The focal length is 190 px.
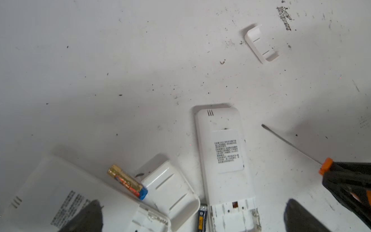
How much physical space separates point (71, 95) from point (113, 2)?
127mm

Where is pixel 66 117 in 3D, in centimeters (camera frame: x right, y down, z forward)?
(-12.0, 0.1, 19.7)

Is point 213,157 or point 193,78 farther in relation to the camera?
point 193,78

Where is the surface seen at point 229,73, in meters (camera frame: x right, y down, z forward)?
(0.059, -0.055, 0.252)

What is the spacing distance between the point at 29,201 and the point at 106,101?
3.94 inches

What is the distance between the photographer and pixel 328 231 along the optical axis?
0.241ft

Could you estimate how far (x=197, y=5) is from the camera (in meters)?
0.269

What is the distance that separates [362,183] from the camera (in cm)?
16.6

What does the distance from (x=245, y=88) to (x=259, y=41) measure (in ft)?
0.274

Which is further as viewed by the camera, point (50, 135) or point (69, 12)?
point (69, 12)

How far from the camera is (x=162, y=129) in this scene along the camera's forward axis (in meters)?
0.215

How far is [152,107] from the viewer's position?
218mm

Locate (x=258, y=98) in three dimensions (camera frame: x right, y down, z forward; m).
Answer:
(0.100, -0.023, 0.252)

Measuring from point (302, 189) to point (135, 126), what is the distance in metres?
0.211

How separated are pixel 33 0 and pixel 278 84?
32.7cm

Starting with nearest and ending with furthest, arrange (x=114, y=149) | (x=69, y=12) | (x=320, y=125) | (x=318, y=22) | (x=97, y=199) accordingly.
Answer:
1. (x=97, y=199)
2. (x=114, y=149)
3. (x=69, y=12)
4. (x=320, y=125)
5. (x=318, y=22)

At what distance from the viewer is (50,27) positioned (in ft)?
0.706

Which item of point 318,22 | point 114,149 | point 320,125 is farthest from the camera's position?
point 318,22

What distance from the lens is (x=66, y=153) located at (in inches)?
7.48

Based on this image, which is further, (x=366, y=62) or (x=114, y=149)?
(x=366, y=62)

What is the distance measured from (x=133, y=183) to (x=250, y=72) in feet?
0.648

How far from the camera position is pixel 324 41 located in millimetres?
309

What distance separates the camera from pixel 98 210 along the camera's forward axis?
96 mm
